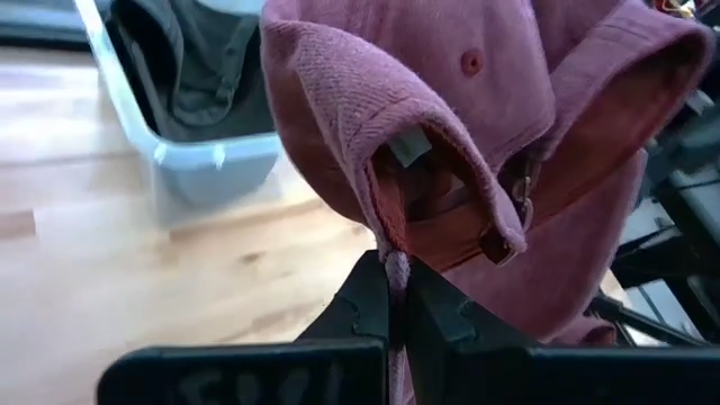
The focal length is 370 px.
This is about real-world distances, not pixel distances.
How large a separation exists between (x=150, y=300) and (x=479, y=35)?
332 mm

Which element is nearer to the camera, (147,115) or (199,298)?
(147,115)

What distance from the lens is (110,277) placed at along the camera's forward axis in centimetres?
31.4

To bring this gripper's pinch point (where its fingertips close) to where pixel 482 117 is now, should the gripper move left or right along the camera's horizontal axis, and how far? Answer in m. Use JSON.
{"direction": "right", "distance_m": 0.037}

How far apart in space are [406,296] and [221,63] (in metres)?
0.387

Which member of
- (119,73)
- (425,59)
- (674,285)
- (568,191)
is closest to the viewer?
(425,59)

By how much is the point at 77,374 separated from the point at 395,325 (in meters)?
0.310

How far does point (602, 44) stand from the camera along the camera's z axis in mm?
152

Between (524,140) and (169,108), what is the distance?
0.955ft

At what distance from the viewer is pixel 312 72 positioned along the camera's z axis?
100 mm

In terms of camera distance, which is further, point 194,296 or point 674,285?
point 674,285

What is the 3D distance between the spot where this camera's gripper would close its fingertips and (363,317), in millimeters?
44

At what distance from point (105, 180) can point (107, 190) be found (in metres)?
0.011

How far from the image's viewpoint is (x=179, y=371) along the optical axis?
0.036m

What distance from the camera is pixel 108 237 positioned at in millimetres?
328

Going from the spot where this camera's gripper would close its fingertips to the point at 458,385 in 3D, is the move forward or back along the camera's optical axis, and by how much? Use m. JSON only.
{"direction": "back", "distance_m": 0.052}

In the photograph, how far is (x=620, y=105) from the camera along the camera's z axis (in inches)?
6.27

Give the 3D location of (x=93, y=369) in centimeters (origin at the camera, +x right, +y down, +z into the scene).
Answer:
(-21.0, 12.8, 28.0)

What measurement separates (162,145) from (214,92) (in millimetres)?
173

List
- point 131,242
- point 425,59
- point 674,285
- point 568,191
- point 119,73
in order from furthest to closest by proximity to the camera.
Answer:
point 674,285, point 131,242, point 119,73, point 568,191, point 425,59

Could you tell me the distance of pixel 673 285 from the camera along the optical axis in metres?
0.807

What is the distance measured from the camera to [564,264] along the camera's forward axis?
0.588ft

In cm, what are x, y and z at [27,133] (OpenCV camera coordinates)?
(-31.3, -6.7, 33.6)

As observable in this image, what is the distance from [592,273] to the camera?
0.175 m

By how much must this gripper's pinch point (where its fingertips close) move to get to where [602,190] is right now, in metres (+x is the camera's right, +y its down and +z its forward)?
(0.101, -0.026, 0.058)

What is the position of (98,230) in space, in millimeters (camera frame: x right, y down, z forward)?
(-240, 22, 327)
